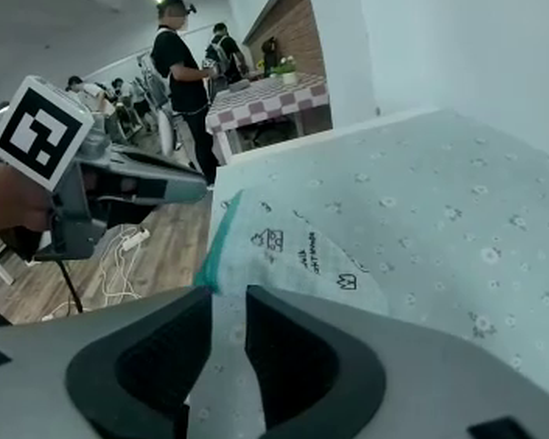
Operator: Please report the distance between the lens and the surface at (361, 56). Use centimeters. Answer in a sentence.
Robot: In this image, the depth of the surface at (361, 56) is roughly 61.5 cm.
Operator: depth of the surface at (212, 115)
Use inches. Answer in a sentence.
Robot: The surface at (212, 115) is at a depth of 46.5 in.
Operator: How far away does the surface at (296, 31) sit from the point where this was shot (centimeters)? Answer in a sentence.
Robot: From the lens, the surface at (296, 31) is about 156.9 cm away.
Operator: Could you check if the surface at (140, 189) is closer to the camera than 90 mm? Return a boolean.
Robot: False
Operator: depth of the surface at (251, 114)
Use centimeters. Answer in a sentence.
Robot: From where the picture was taken, the surface at (251, 114) is about 121.8 cm away.
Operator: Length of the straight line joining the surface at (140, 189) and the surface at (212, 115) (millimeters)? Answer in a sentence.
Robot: The distance from the surface at (140, 189) to the surface at (212, 115) is 1156 mm.
